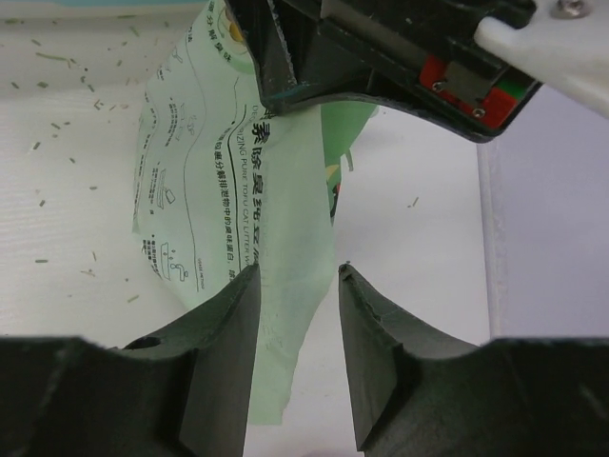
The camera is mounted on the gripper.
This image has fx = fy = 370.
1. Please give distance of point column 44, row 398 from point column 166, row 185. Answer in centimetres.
approximately 21 cm
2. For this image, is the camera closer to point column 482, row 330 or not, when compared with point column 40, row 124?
no
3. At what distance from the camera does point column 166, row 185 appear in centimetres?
approximately 23 cm
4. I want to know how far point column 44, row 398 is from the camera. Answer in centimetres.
approximately 3 cm
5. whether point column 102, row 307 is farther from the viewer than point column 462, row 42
yes
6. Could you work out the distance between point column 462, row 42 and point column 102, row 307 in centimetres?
approximately 32 cm
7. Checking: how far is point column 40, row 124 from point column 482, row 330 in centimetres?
approximately 60 cm
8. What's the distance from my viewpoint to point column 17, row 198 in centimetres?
approximately 28 cm
